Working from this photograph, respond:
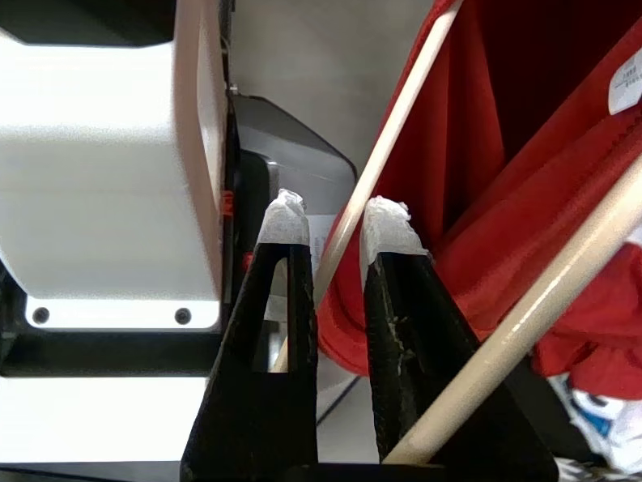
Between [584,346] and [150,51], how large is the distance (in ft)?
1.360

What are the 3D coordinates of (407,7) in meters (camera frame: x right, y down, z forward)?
(0.162, -0.438, 0.985)

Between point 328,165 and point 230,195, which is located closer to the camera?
point 230,195

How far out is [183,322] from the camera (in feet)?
1.150

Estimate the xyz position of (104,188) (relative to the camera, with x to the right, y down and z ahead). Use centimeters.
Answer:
(-8.0, -1.9, 18.9)

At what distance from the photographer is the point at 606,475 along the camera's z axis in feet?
1.407

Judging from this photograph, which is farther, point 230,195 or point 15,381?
point 230,195

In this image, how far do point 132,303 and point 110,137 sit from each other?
0.698 ft

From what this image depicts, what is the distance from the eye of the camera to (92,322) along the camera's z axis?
1.125ft

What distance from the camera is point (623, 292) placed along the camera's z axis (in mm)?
418

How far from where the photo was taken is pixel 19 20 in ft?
0.449

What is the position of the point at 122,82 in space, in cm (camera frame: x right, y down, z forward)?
(-5.9, -4.7, 15.1)

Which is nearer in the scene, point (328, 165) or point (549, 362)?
point (549, 362)

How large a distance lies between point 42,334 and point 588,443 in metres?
0.446

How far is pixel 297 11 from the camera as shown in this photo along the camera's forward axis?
0.976 m

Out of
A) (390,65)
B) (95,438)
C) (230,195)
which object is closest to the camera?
(95,438)

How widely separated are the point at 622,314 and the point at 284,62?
0.712 meters

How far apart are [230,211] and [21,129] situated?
9.71 inches

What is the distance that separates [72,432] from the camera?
31.8 cm

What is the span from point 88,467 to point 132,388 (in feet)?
0.172

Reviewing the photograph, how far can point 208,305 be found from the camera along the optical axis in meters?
0.353

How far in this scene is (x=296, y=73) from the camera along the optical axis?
931 millimetres

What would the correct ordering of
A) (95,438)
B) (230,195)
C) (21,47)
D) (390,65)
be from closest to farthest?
(21,47)
(95,438)
(230,195)
(390,65)
